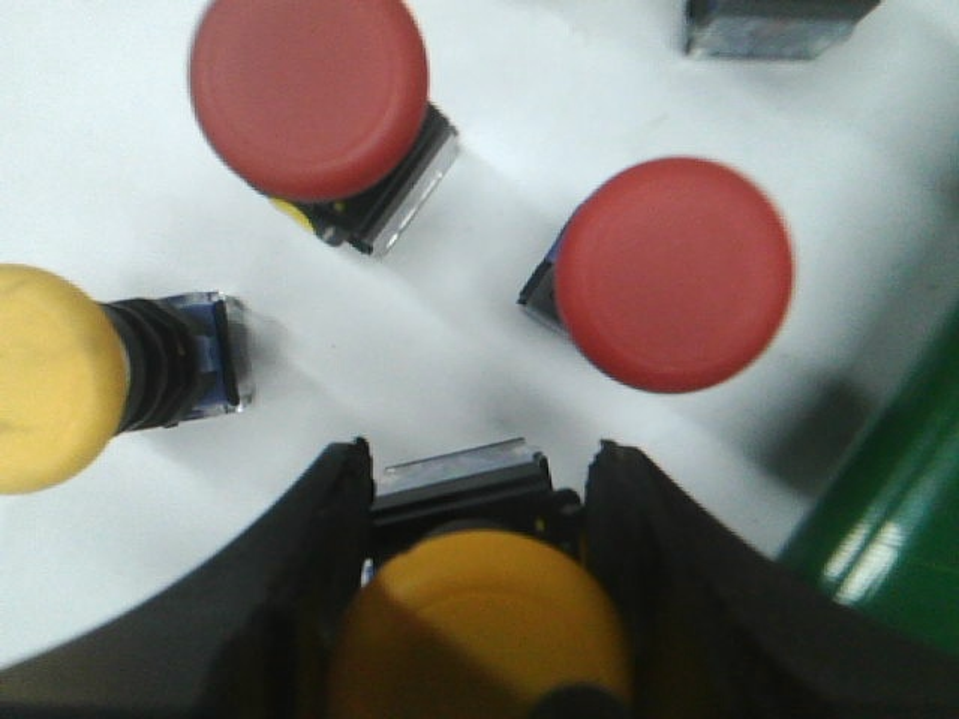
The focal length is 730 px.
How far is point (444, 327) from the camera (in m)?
0.193
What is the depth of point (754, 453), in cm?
19.3
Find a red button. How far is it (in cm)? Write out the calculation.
Location: (675, 262)
Edge pixels: (590, 359), (759, 191)
Span in pixels = sqrt((759 - 590)**2 + (359 - 191)**2) = 238 px
True span ~ 3.8 cm
Depth = focal length * true span / span in pixels = 730 * 3.8 / 238 = 11.7 cm
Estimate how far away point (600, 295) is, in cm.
11.8
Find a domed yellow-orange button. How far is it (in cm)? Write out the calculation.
Location: (62, 351)
Edge pixels: (63, 279), (63, 480)
Span in pixels = 480 - 279 = 201 px
True span ~ 3.3 cm
Depth = focal length * true span / span in pixels = 730 * 3.3 / 201 = 12.0 cm
